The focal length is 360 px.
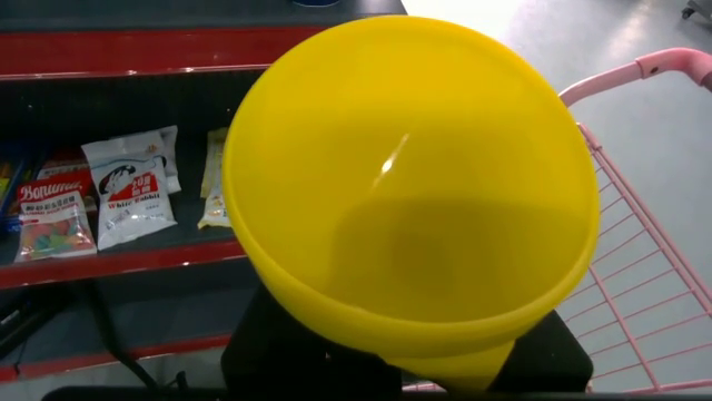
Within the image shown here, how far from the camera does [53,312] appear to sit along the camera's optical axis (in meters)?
0.942

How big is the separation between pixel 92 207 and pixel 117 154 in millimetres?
107

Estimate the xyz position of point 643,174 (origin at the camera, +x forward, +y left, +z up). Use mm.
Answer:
(1548, -1237, 113)

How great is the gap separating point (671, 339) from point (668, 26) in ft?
6.590

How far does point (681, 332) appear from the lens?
3.897ft

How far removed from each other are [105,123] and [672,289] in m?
1.751

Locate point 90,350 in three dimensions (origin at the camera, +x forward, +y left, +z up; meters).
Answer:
(0.917, 0.655, -0.374)

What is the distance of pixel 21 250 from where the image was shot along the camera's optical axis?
0.617m

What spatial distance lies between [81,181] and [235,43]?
19.64 inches

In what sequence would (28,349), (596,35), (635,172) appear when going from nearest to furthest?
(28,349) < (635,172) < (596,35)

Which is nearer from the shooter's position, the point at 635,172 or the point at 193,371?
the point at 193,371

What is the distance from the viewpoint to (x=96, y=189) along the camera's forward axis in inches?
26.17

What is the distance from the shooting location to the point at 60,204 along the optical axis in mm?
637

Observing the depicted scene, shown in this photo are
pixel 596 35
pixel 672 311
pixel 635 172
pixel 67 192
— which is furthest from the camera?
pixel 596 35

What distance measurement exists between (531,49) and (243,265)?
1.927m

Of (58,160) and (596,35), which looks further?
(596,35)

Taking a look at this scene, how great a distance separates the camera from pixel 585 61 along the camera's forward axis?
6.506 feet

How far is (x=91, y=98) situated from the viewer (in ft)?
2.276

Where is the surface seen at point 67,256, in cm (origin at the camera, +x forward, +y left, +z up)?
(62.1, 48.3, -9.5)

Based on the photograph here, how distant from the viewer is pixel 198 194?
70.6 cm

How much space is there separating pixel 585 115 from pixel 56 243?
1997 mm

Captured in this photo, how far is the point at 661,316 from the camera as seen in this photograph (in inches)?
47.38

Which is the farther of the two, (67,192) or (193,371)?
(193,371)
